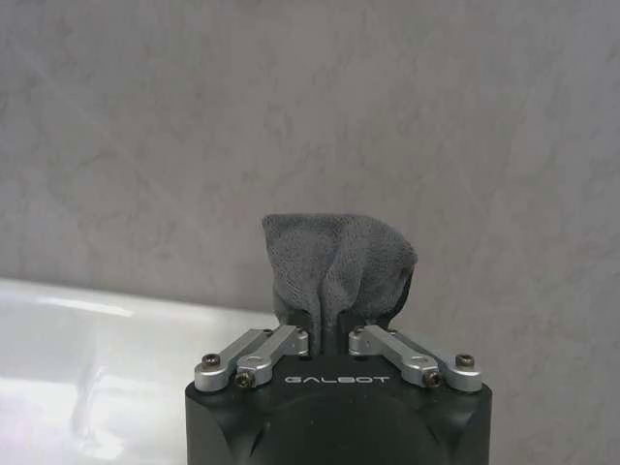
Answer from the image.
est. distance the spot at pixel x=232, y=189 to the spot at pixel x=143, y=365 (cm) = 17
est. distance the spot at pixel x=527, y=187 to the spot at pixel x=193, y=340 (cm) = 33
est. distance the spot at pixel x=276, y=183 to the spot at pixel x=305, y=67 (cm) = 9
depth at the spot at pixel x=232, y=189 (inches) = 12
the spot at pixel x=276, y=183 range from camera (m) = 0.31
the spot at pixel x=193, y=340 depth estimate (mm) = 323
